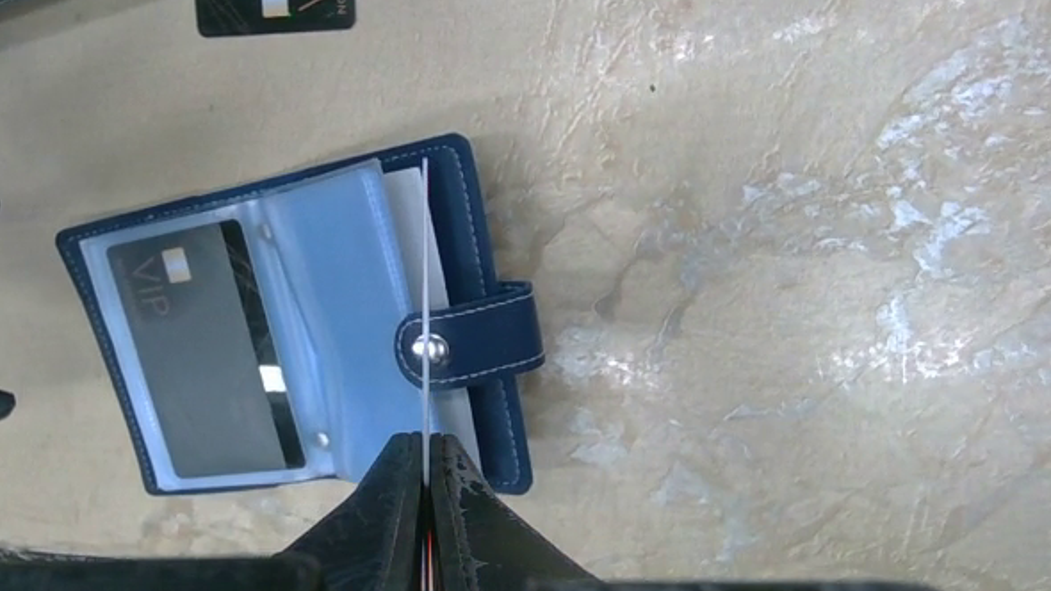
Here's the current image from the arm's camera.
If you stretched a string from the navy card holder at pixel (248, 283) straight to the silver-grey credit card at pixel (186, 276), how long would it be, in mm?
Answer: approx. 23 mm
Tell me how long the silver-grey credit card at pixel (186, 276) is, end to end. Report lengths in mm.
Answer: approx. 84 mm
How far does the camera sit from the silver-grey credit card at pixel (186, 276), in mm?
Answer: approx. 253 mm
